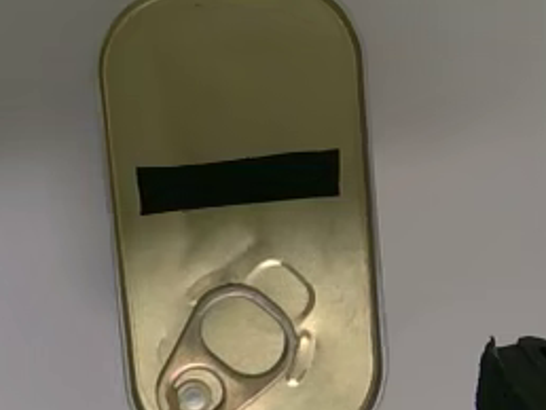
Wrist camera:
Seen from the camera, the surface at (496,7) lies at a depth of 0.233 meters.
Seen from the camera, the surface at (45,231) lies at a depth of 0.220 meters.
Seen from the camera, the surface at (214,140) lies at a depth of 0.179 meters.
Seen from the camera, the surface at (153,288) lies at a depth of 0.178 meters.
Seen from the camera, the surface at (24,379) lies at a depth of 0.219 meters.
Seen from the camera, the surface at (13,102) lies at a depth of 0.220 meters.
